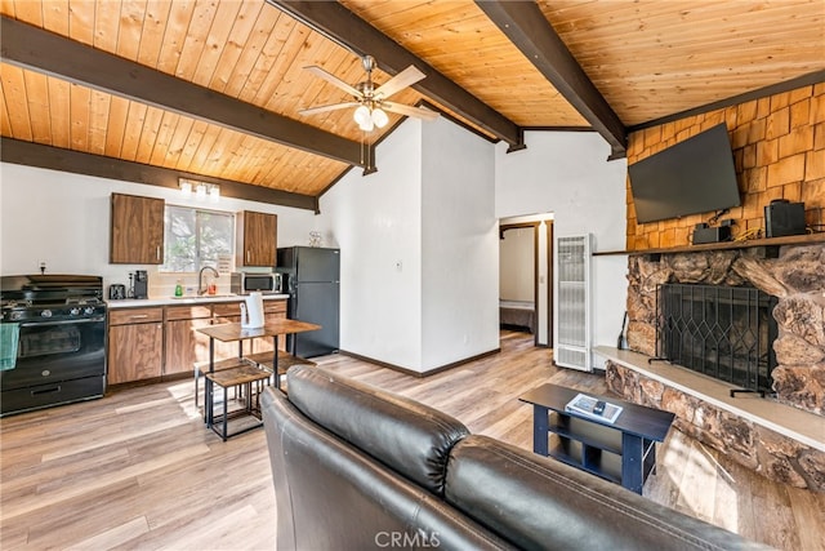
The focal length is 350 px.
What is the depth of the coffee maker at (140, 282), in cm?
428.9
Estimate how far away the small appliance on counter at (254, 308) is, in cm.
311.5
